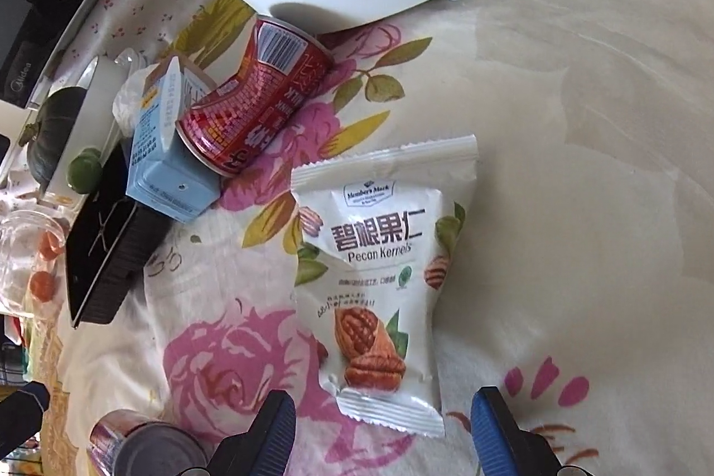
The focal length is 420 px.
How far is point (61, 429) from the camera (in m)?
0.33
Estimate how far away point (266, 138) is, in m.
0.21
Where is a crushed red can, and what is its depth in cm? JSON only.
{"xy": [226, 129], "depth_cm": 18.2}
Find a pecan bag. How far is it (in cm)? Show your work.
Position in the image: (381, 217)
Edges: (353, 416), (387, 150)
Size in the image = √((387 - 353)² + (416 - 150)²) = 268 px
True size ≈ 9.3 cm
Distance = focal length · true size / size in the image = 420 · 9.3 / 268 = 14.6 cm
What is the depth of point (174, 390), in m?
0.21
